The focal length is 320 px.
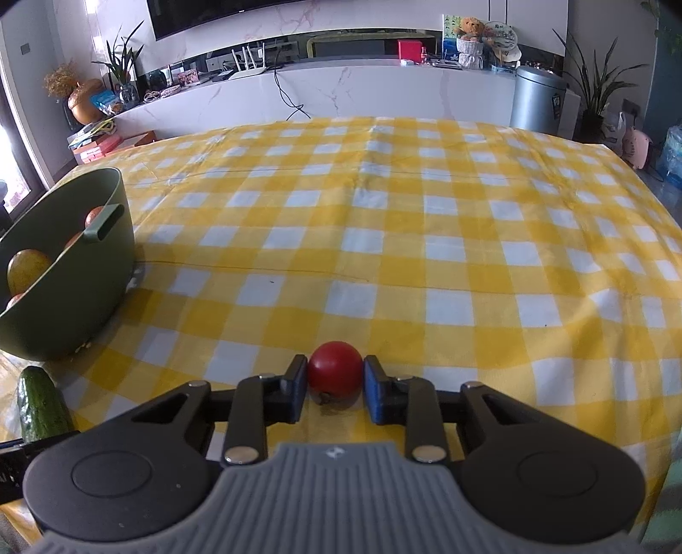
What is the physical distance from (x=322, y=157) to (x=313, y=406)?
279 millimetres

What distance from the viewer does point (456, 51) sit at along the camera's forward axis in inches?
48.72

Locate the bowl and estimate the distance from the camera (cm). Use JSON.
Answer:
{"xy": [85, 290], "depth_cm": 16.4}

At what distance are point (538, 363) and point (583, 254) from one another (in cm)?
12.9

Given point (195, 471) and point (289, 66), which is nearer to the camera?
point (195, 471)

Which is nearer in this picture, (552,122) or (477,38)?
(552,122)

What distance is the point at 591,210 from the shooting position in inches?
9.76

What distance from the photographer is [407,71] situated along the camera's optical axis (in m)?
1.23

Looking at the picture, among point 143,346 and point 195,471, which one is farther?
point 143,346

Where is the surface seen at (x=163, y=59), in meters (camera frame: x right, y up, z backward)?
(-1.107, 1.458, -1.434)

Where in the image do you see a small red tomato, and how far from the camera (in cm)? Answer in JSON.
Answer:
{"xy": [335, 368], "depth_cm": 13.6}

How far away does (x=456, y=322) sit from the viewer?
7.20 inches

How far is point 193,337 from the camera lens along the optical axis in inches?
7.54

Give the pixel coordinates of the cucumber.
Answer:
(38, 404)

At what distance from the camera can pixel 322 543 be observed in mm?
34

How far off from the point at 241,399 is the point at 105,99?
2434 millimetres

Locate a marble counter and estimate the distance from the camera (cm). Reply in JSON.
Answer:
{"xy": [341, 93], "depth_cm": 136.9}

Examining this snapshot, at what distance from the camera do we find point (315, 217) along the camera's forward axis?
0.26 meters

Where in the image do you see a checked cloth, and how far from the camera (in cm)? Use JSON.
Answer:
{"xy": [426, 212], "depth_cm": 25.6}

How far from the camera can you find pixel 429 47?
1.30m

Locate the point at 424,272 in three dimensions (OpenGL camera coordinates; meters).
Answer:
(0.059, 0.010, -0.212)

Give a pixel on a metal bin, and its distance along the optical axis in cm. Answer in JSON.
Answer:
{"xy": [537, 98], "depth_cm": 98.4}

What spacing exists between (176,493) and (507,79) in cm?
172.2
